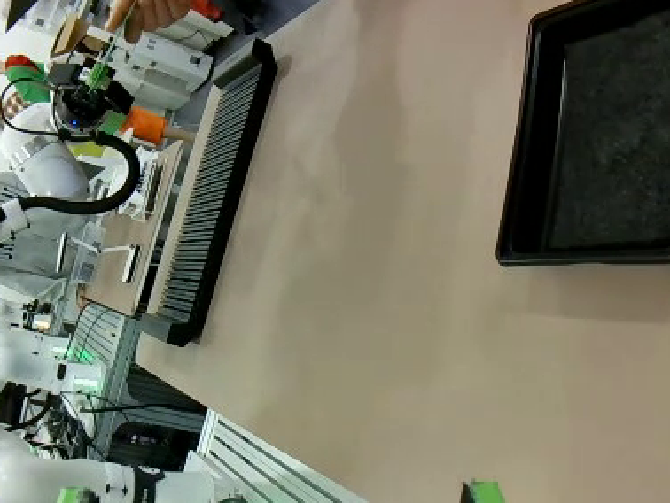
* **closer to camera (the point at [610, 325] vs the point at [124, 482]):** point at [610, 325]
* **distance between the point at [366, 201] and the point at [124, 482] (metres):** 0.643
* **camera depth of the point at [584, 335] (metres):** 0.364
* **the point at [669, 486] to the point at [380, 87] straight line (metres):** 0.500
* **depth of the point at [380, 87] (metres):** 0.670
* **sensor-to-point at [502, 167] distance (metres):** 0.473
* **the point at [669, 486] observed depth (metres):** 0.280
